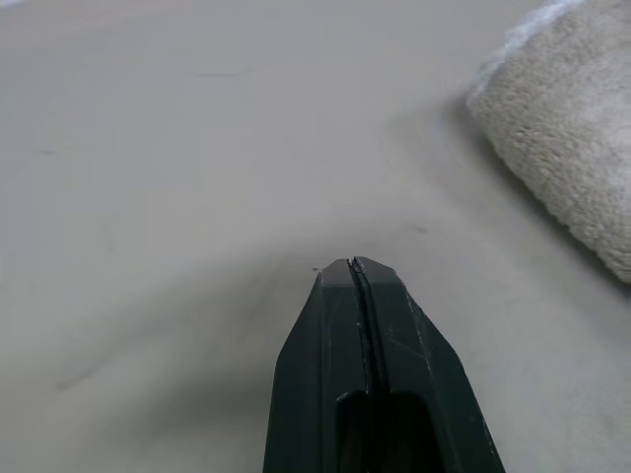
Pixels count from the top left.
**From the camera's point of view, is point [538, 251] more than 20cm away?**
no

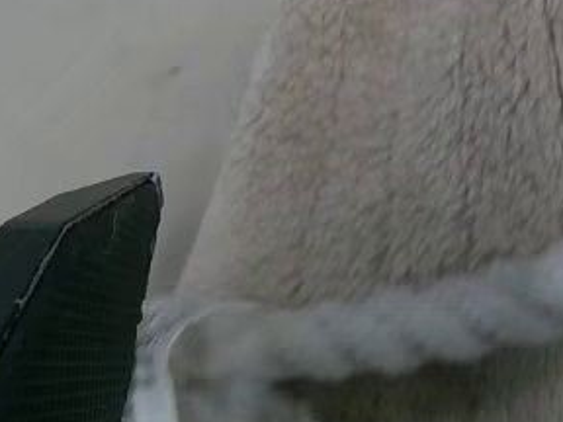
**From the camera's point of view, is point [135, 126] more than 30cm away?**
no

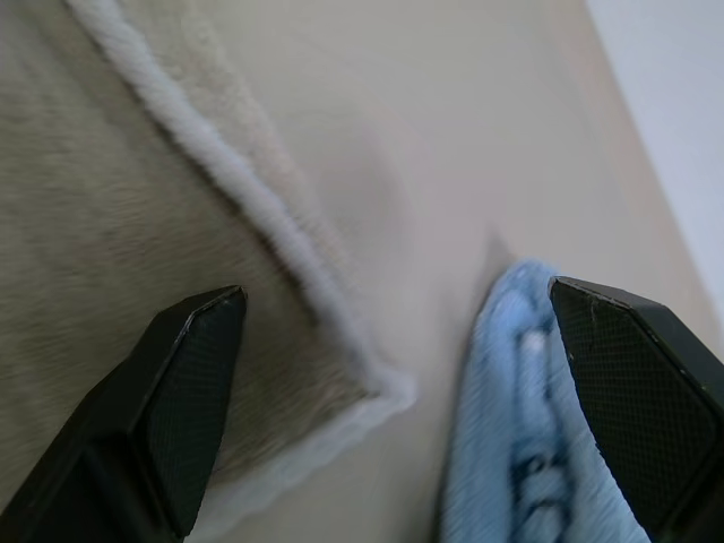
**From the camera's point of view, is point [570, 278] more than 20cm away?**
no

